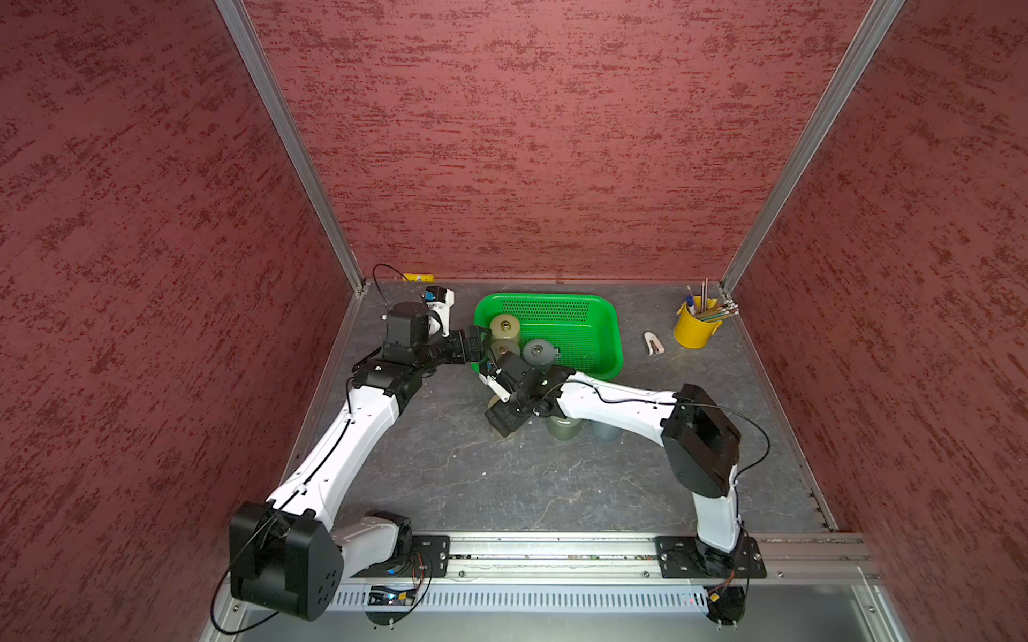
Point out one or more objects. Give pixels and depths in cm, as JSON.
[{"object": "yellow pen cup", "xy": [695, 330], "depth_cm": 103.1}, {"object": "small white stapler", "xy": [650, 338], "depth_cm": 107.2}, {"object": "blue pen in cup", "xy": [690, 302], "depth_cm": 103.2}, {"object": "aluminium front rail", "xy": [555, 560], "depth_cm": 76.8}]
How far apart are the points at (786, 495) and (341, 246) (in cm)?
128.8
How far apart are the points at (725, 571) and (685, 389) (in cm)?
37.7
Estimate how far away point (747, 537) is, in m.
0.776
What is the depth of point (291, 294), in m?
0.927
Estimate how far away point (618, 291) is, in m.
1.221
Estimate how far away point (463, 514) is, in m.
0.809
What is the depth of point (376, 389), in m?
0.543
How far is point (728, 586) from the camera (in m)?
0.728
